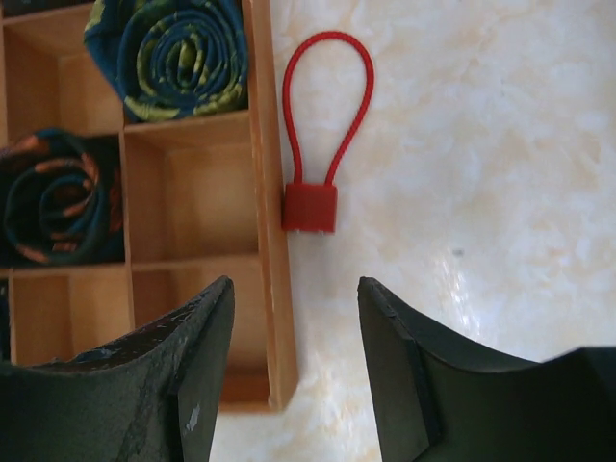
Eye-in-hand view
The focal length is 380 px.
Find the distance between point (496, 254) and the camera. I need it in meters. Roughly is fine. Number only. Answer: 0.24
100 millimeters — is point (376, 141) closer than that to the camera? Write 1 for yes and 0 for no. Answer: 0
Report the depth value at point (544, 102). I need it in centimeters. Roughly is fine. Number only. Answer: 24
